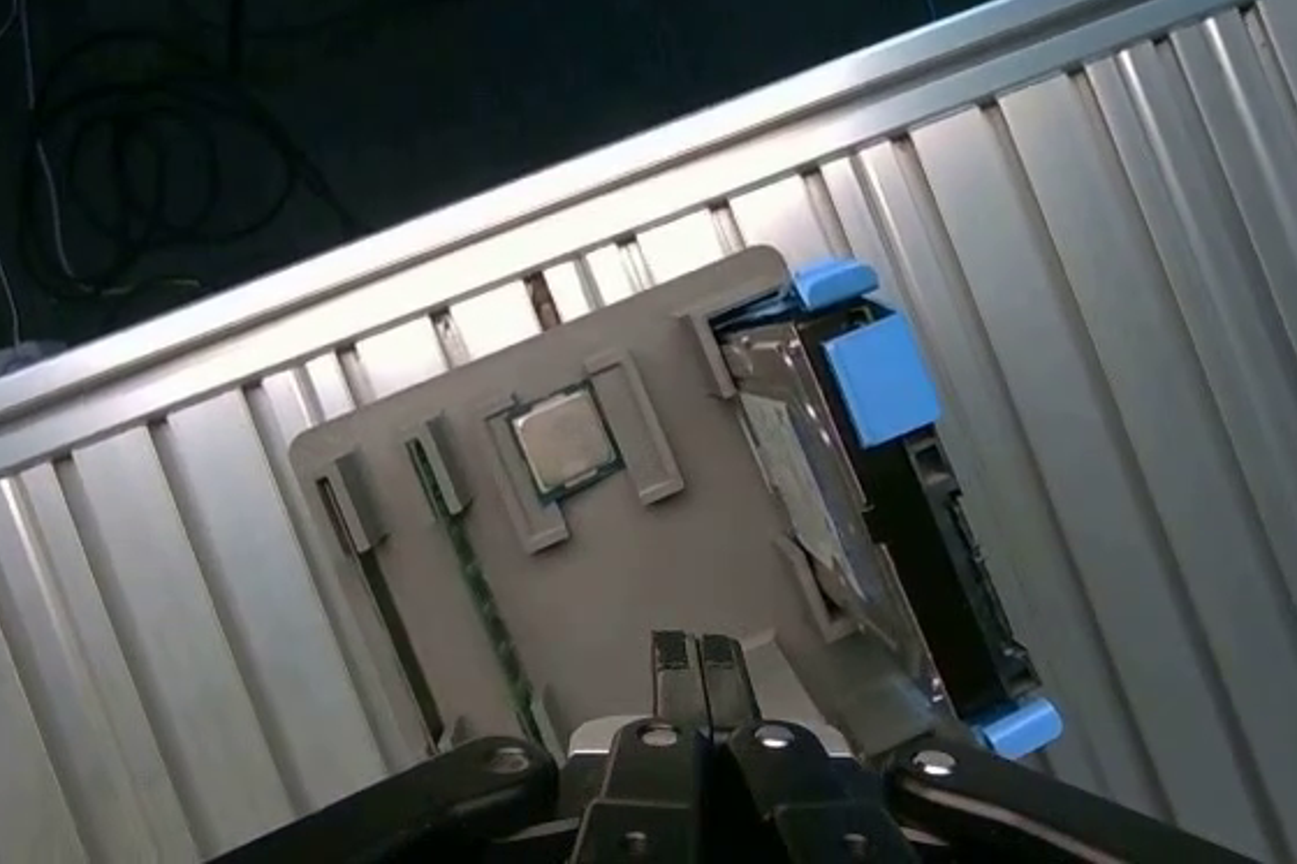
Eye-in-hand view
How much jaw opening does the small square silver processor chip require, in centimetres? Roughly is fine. I'd put it at 3 cm.
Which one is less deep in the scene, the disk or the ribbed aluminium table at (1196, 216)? The disk is closer to the camera.
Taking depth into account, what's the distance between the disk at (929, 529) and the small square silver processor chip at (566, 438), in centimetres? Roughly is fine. Around 17 cm.
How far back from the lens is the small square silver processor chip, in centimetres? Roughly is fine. It's roughly 35 cm from the lens.
